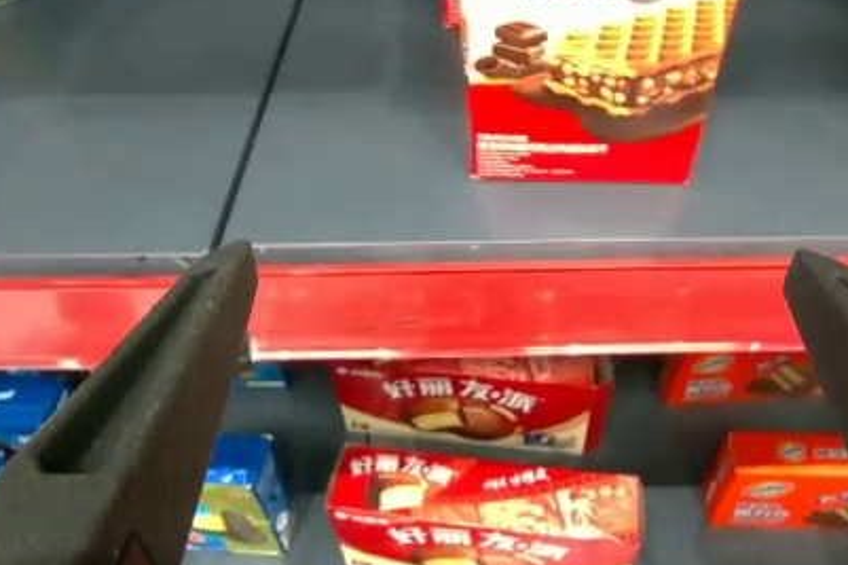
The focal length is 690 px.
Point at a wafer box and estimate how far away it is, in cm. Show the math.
Location: (603, 34)
Edge pixels: (464, 45), (726, 45)
Size in pixels = 726 - 464 = 262 px
Actual size ≈ 9.7 cm
Distance from the camera = focal length · actual size / size in pixels = 690 · 9.7 / 262 = 25.5 cm
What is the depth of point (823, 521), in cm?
59.8
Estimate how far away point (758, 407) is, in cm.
68.4
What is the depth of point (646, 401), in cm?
69.3
